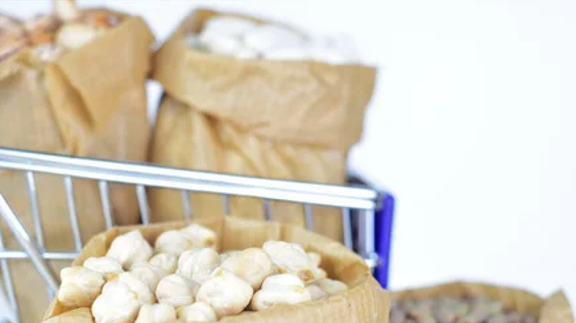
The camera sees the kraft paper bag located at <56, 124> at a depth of 30.8 centimeters.
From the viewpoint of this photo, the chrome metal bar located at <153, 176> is 27.5 centimeters away.
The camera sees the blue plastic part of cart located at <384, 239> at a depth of 29.5 centimeters.
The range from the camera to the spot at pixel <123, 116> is 32.3 centimeters.
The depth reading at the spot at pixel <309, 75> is 30.4 centimeters.
